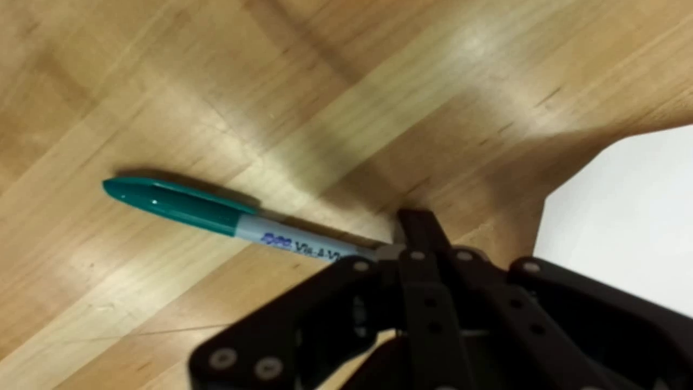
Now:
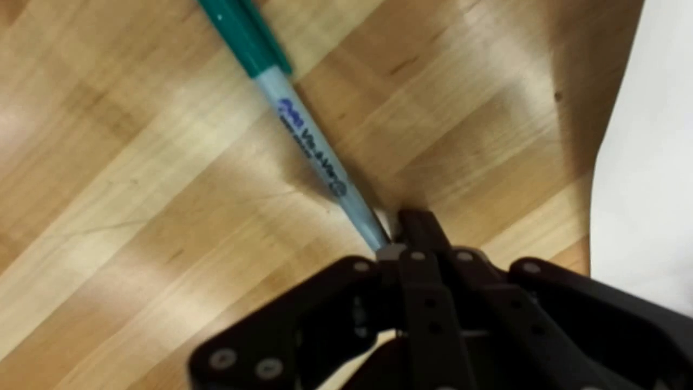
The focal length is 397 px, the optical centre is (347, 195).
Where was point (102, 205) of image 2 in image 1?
[81, 323]
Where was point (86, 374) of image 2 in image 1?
out of view
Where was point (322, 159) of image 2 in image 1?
hidden
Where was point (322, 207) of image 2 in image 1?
hidden
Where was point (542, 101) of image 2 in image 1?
hidden
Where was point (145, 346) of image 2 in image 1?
out of view
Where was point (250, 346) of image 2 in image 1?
on the gripper
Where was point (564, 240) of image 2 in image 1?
hidden
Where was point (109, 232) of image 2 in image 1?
[85, 344]
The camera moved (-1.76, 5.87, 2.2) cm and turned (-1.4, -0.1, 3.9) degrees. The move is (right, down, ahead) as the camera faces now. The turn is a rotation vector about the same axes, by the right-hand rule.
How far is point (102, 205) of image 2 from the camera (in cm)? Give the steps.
Same point in image 1: (81, 323)
Lens distortion: small
Without the rotation = (81, 323) rotated by (1.4, 0.1, -3.9) degrees = (93, 330)
Disparity in y = 330 - 205 = 125 px
Pixels from centre = 330 - 195 = 135 px
Depth = (focal length * move down - pixels from centre * move ahead) / disparity = (397 * 5.87 - 135 * 2.2) / 125 = (2330.39 - 297) / 125 = 2033.39 / 125 = 16.3 cm
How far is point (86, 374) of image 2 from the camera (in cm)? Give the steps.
Same point in image 1: out of view, so can't triangulate
Depth by eye ~ 19.9 cm
